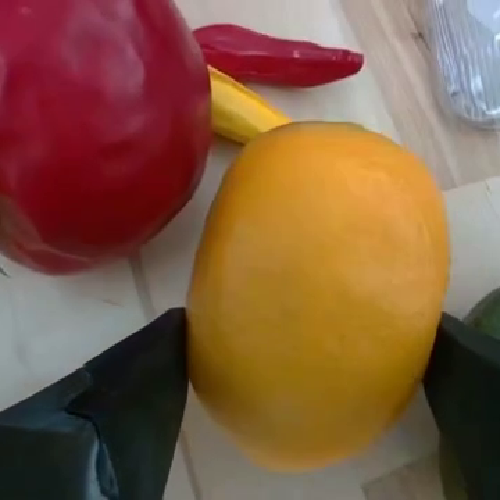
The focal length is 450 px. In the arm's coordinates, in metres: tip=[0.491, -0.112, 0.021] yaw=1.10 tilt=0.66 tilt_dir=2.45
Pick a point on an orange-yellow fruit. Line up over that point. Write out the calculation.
Orange-yellow fruit: at (315, 290)
Going straight down, the gripper lands at: (304, 333)
Gap right in the image ≈ -0.005 m, after correcting for the viewing angle (in raw pixels, the point is right of the landing spot)
Gap up in the image ≈ 0.004 m
Image right, in the arm's axes = (cos(yaw), sin(yaw)) = (cos(1.10), sin(1.10)) = (0.454, 0.891)
Image up, in the arm's axes = (-sin(yaw), cos(yaw)) = (-0.891, 0.454)
Move = gap right × image right + gap up × image up = -0.005 × (0.454, 0.891) + 0.004 × (-0.891, 0.454) = (-0.006, -0.003) m
Target = tip + move = (0.491, -0.112) + (-0.006, -0.003) = (0.485, -0.115) m
Length of the move = √((-0.006)² + (-0.003)²) = 0.007 m
Lined up before moving (within 0.02 m)? 0.007 < 0.02, so yes
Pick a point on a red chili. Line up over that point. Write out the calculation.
Red chili: at (279, 56)
Going straight down, the gripper lands at: (304, 333)
Gap right in the image ≈ -0.003 m
Gap up in the image ≈ 0.086 m
Image right, in the arm's axes = (cos(yaw), sin(yaw)) = (cos(1.10), sin(1.10)) = (0.454, 0.891)
Image up, in the arm's axes = (-sin(yaw), cos(yaw)) = (-0.891, 0.454)
Move = gap right × image right + gap up × image up = -0.003 × (0.454, 0.891) + 0.086 × (-0.891, 0.454) = (-0.078, 0.036) m
Target = tip + move = (0.491, -0.112) + (-0.078, 0.036) = (0.413, -0.076) m
Length of the move = √((-0.078)² + 0.036²) = 0.086 m
Lined up before moving (within 0.02 m)? 0.086 ≥ 0.02, so no
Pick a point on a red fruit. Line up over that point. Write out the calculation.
Red fruit: at (35, 125)
Going straight down, the gripper lands at: (304, 333)
Gap right in the image ≈ -0.054 m
Gap up in the image ≈ 0.029 m
Image right, in the arm's axes = (cos(yaw), sin(yaw)) = (cos(1.10), sin(1.10)) = (0.454, 0.891)
Image up, in the arm's axes = (-sin(yaw), cos(yaw)) = (-0.891, 0.454)
Move = gap right × image right + gap up × image up = -0.054 × (0.454, 0.891) + 0.029 × (-0.891, 0.454) = (-0.050, -0.035) m
Target = tip + move = (0.491, -0.112) + (-0.050, -0.035) = (0.441, -0.147) m
Length of the move = √((-0.050)² + (-0.035)²) = 0.061 m
Lined up before moving (within 0.02 m)? 0.061 ≥ 0.02, so no
